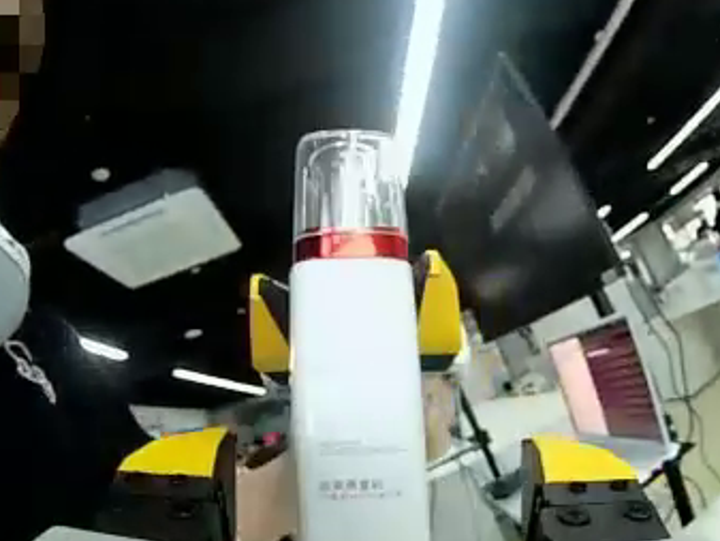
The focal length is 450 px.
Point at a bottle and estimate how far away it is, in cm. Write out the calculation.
Location: (355, 349)
Edges: (292, 387), (420, 380)
Apparent size = √((420 − 292)² + (387 − 380)²) = 128 px
Real size ≈ 3.6 cm
Distance = focal length × real size ÷ apparent size = 450 × 3.6 ÷ 128 = 12.7 cm
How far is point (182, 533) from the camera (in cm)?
6.2
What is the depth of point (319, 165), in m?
0.142
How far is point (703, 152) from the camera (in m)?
4.844
